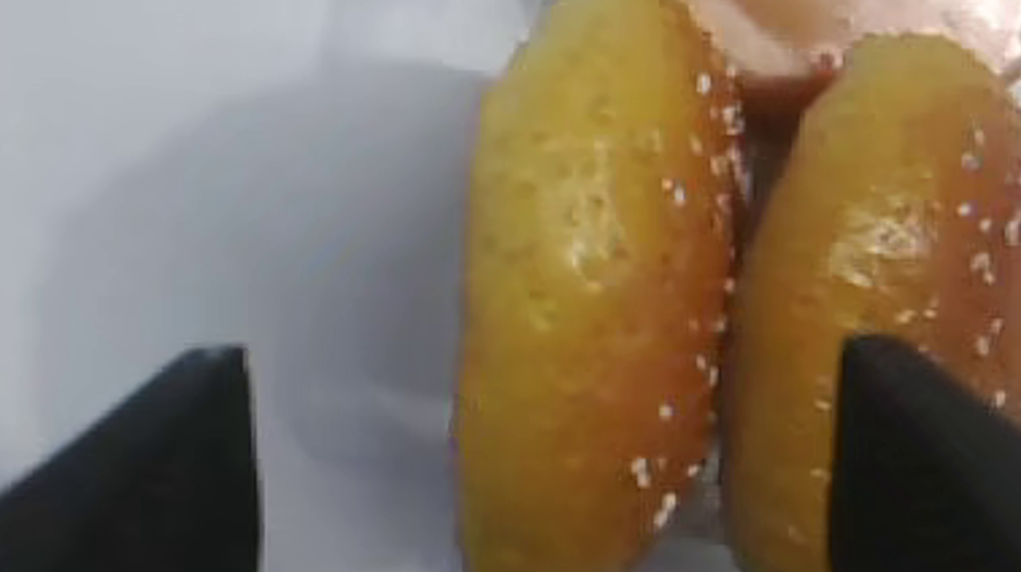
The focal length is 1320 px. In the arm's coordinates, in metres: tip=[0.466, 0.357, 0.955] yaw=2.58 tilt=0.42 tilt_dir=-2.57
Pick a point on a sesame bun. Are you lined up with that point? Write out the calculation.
Sesame bun: pixel (911, 222)
Where the gripper would land: (474, 410)
Error right in the picture ≈ 0.063 m
Error up in the picture ≈ 0.022 m
Picture right, in the arm's axes = (cos(yaw), sin(yaw)) = (cos(2.58), sin(2.58)) = (-0.846, 0.533)
Picture up, in the arm's axes = (-sin(yaw), cos(yaw)) = (-0.533, -0.846)
Move = error right · picture right + error up · picture up = 0.063 · (-0.846, 0.533) + 0.022 · (-0.533, -0.846) = (-0.065, 0.015) m
New position = tip + move = (0.466, 0.357) + (-0.065, 0.015) = (0.401, 0.372) m
Length of the move = √((-0.065)² + 0.015²) = 0.067 m
Lined up (within 0.02 m)? 0.067 ≥ 0.02, so no
